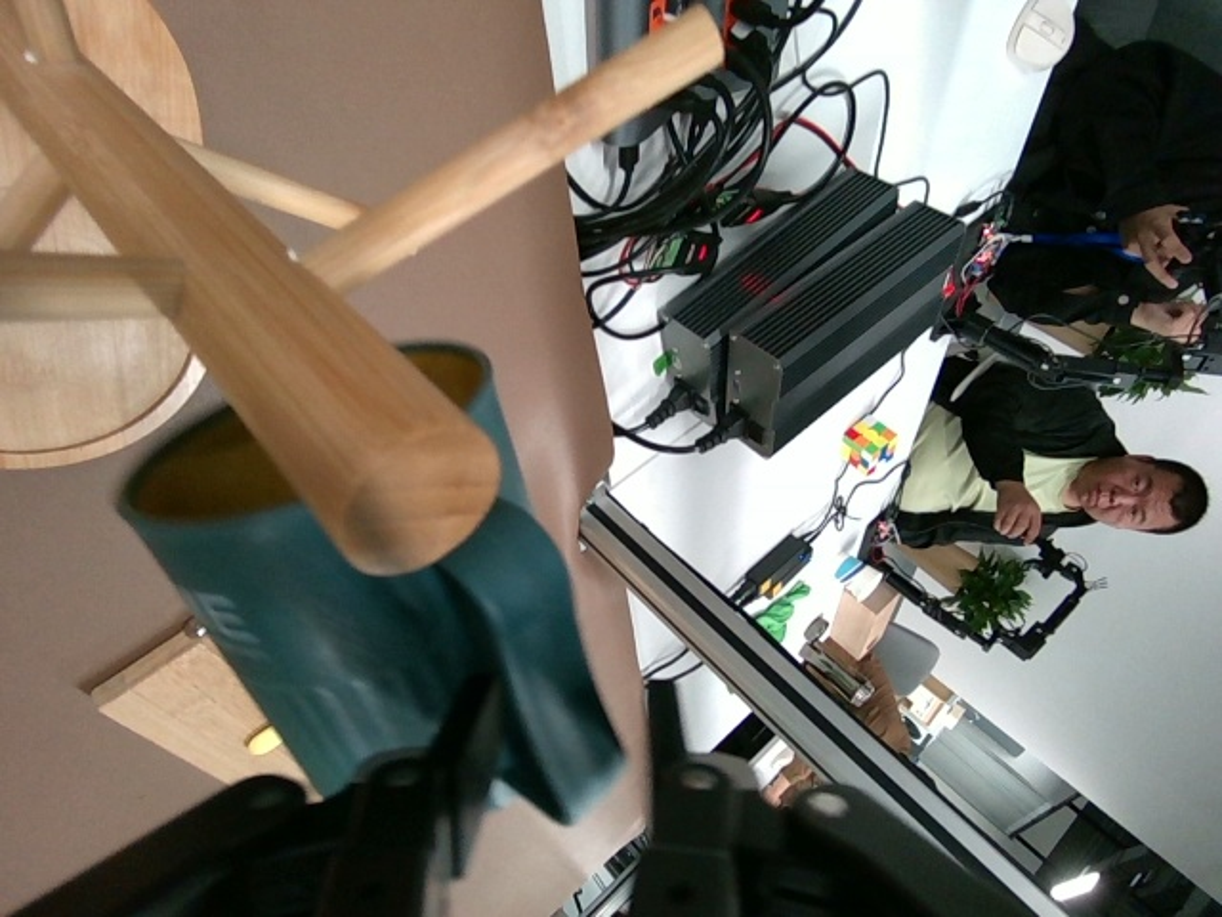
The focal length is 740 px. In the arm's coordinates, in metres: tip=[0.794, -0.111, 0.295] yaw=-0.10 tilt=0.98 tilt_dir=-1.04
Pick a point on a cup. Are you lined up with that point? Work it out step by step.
Cup: pixel (354, 660)
Going straight down, the gripper lands at: (132, 238)
Gap right in the image ≈ -0.028 m (measured parallel to the ground, though from here the point appears right of the landing spot)
Gap up in the image ≈ 0.041 m (measured parallel to the ground, though from here the point appears below the landing spot)
Image right, in the arm's axes = (cos(yaw), sin(yaw)) = (cos(-0.10), sin(-0.10)) = (0.995, -0.100)
Image up, in the arm's axes = (-sin(yaw), cos(yaw)) = (0.100, 0.995)
Move = gap right × image right + gap up × image up = -0.028 × (0.995, -0.100) + 0.041 × (0.100, 0.995) = (-0.024, 0.044) m
New position = tip + move = (0.794, -0.111) + (-0.024, 0.044) = (0.770, -0.067) m
Length of the move = √((-0.024)² + 0.044²) = 0.050 m
Lined up (within 0.02 m)? 0.050 ≥ 0.02, so no
